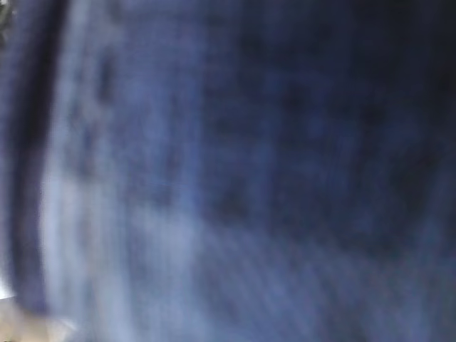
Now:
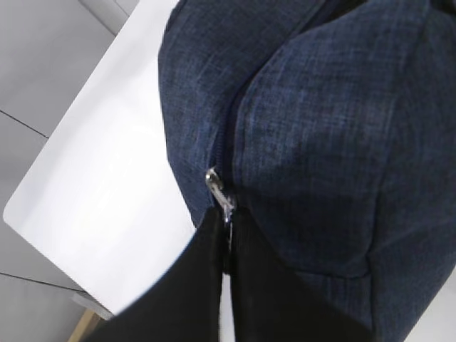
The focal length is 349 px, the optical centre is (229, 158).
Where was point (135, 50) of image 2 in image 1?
out of view
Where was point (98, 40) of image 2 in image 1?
out of view
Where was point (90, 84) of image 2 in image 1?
out of view
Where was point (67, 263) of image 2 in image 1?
out of view
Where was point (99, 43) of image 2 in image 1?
out of view
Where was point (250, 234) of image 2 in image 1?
on the gripper
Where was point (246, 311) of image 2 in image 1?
on the gripper
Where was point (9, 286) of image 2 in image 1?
out of view
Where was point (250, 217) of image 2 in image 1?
on the gripper
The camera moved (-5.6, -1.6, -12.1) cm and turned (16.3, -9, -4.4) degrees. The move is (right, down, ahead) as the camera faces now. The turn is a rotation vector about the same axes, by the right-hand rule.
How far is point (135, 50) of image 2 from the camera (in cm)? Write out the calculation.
Match in image 1: out of view, so can't triangulate
Depth ~ 68.4 cm
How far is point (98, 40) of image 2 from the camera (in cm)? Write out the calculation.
Match in image 1: out of view, so can't triangulate
Depth ~ 111.6 cm
